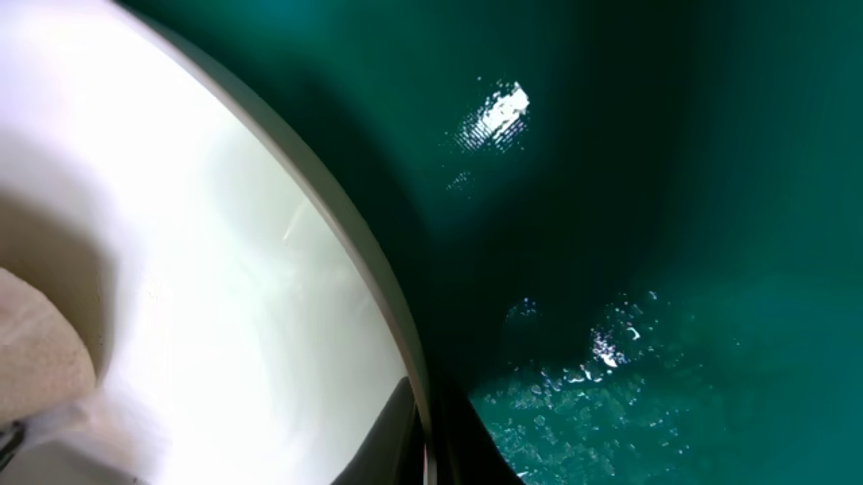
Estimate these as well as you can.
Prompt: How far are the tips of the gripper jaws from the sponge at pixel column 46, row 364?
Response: 11.7 cm

